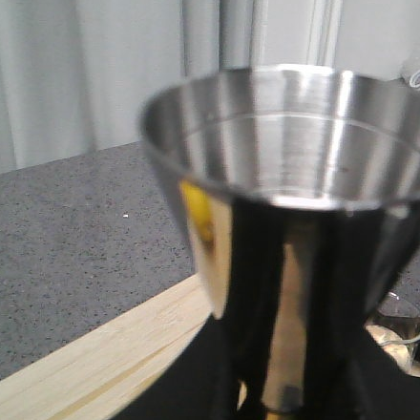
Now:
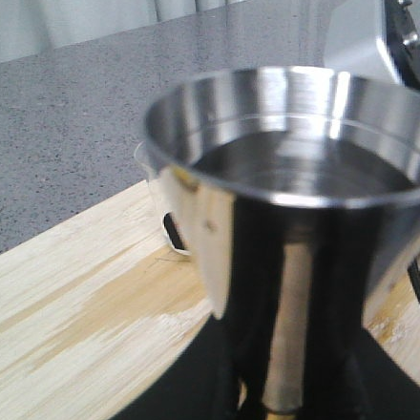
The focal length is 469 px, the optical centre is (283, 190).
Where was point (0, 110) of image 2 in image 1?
[54, 207]
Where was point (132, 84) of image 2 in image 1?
hidden
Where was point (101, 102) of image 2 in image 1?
[139, 205]
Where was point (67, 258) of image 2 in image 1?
[115, 354]
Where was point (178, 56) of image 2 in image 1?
hidden
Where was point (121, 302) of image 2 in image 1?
hidden
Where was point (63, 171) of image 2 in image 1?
[108, 269]
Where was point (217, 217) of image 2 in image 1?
moved
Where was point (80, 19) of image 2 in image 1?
[123, 125]
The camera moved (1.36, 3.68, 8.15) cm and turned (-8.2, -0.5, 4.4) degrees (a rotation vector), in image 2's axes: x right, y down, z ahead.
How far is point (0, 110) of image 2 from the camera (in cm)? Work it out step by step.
Same point in image 1: (54, 207)
Lens distortion: small
Without the rotation = (54, 207) rotated by (8.2, 0.5, -4.4) degrees = (58, 157)
Shift in x = 58 - 0 = 58 px
Pixels from centre = 58 - 283 = -225 px
Depth = (focal length × move right - pixels from centre × move ahead) / shift = (469 × 1.36 - (-225) × 8.15) / 58 = (637.84 - (-1833.75)) / 58 = 2471.59 / 58 = 42.6 cm
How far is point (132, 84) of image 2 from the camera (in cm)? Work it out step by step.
Same point in image 1: hidden, so can't triangulate
Estimated depth ≈ 48.4 cm
